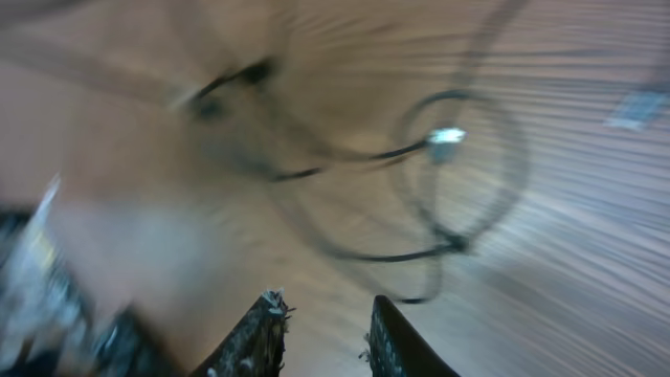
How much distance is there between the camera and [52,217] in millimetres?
716

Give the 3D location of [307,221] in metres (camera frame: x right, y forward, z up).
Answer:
(-0.027, 0.376, -0.038)

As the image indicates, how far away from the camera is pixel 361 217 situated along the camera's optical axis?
0.342 meters

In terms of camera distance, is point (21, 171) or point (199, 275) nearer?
point (199, 275)

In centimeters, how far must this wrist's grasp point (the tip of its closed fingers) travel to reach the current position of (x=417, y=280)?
22.9

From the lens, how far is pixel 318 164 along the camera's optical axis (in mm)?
379

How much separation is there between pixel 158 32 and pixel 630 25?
2.180 feet

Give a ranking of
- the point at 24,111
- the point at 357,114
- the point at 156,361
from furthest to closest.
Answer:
the point at 24,111, the point at 156,361, the point at 357,114

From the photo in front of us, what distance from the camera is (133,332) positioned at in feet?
1.559

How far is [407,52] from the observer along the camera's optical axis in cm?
34.4

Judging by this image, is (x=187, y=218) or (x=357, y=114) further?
(x=187, y=218)

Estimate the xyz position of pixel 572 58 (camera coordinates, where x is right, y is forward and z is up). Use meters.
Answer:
(0.192, 0.268, 0.103)

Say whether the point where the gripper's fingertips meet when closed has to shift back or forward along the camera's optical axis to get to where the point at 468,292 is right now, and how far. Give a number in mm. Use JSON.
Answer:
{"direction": "forward", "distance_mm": 187}

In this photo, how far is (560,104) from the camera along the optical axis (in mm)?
268

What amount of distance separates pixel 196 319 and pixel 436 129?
37.9cm

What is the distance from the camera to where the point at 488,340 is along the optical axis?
26.9cm

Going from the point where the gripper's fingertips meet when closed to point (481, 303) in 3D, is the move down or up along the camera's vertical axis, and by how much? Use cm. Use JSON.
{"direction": "down", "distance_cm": 6.0}

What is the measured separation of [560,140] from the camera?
26.4 cm

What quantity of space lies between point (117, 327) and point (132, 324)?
0.079ft

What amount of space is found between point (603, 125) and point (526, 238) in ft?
0.332

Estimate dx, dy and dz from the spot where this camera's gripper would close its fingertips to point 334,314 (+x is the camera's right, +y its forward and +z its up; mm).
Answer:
(3, 247, -94)

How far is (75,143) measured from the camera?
0.712 m

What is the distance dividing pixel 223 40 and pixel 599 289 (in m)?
0.529

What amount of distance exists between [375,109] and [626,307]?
25.7 centimetres

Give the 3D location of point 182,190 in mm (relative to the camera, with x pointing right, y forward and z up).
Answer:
(-220, 500, -5)

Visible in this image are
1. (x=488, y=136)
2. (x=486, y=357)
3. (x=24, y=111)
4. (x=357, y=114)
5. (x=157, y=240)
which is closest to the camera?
(x=486, y=357)

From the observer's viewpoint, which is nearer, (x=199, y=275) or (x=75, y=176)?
(x=199, y=275)
